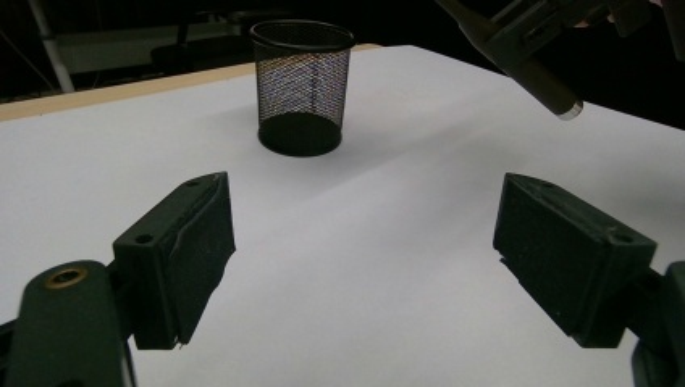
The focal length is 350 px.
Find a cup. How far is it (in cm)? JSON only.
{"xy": [302, 47], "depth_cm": 26.1}
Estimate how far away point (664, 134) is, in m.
0.45
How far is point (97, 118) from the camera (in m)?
0.34
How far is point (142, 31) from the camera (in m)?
1.49
